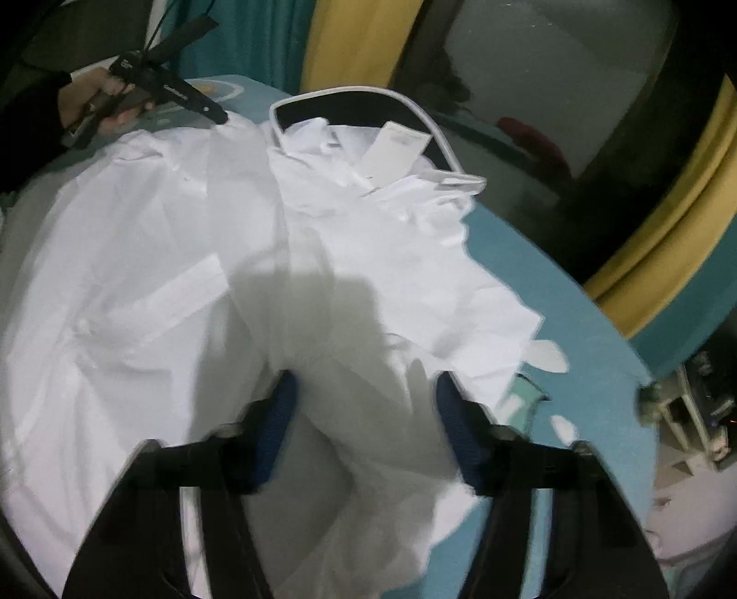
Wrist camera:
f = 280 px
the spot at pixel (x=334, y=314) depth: 7.3 in
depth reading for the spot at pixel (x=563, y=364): 8.6 in
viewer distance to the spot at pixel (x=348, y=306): 7.6 in
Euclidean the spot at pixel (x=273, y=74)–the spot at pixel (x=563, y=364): 32.5 in
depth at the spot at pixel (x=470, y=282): 9.4 in
